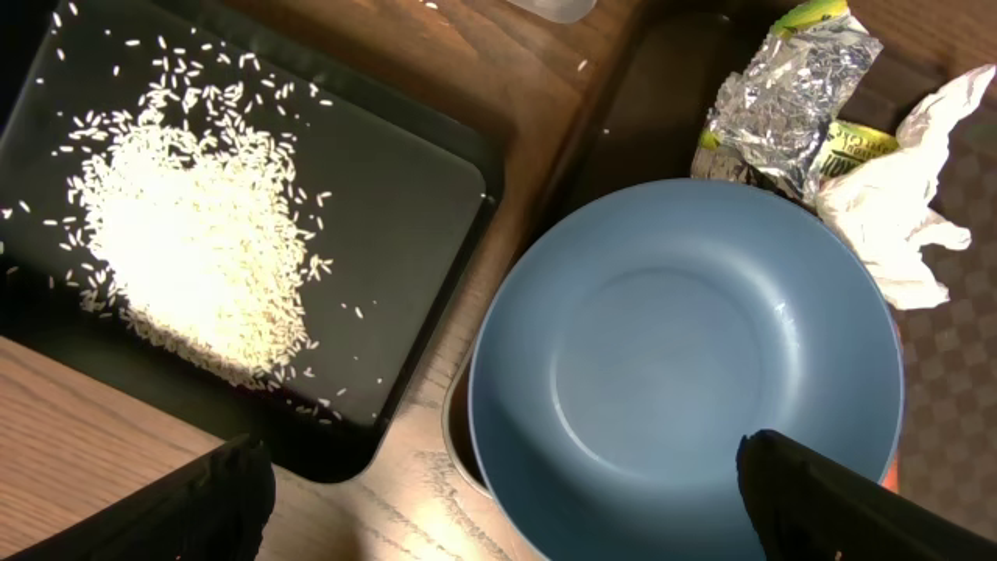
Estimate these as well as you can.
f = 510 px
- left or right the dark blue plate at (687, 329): Right
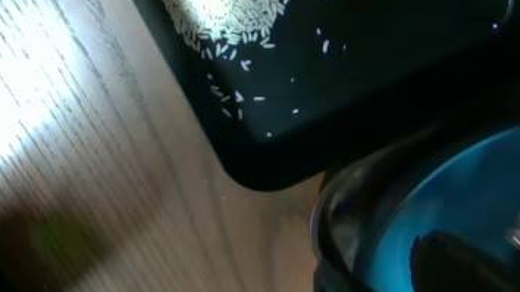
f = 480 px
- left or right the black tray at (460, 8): Right
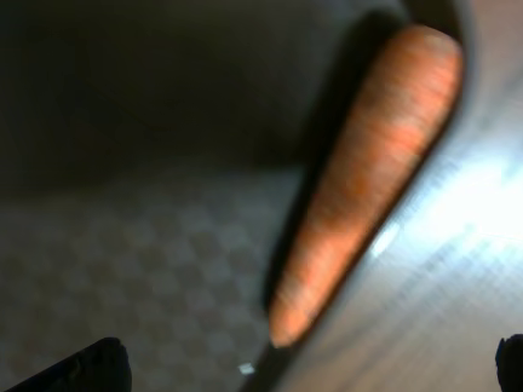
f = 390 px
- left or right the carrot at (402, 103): Right
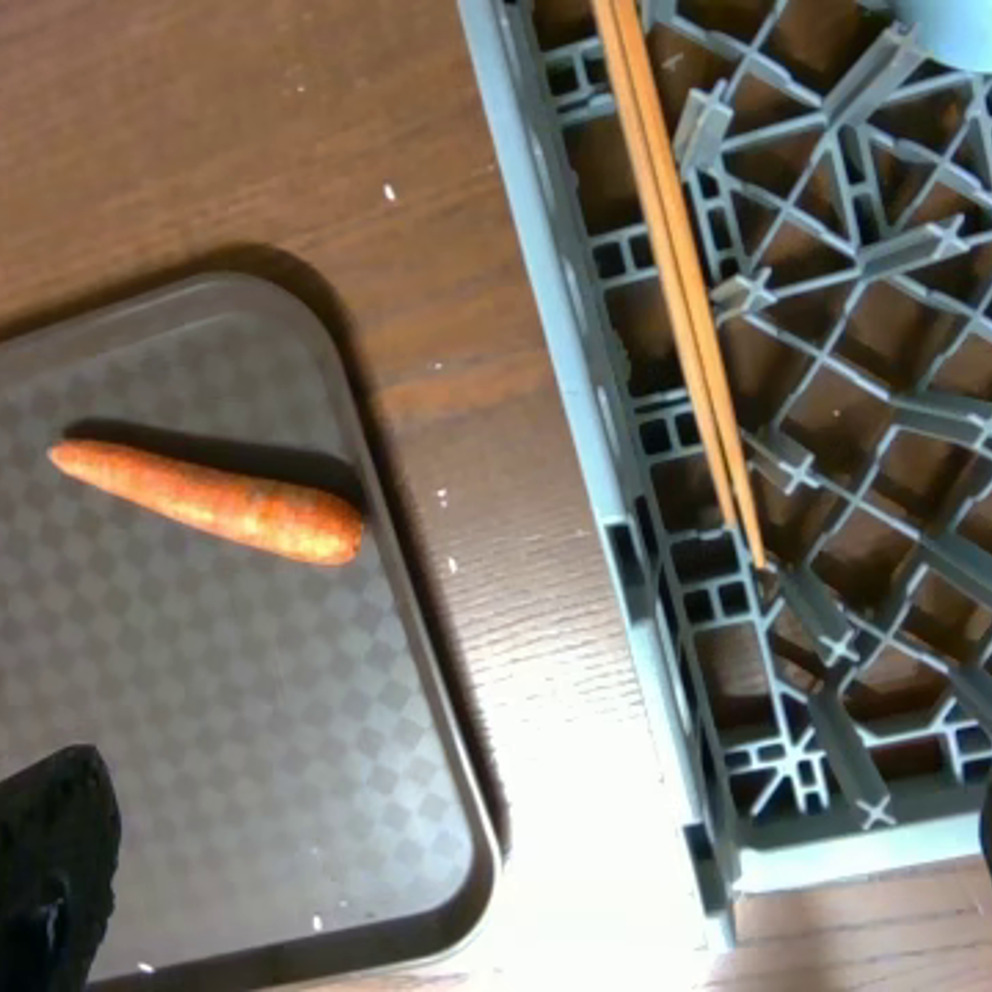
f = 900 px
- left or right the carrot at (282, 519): Left
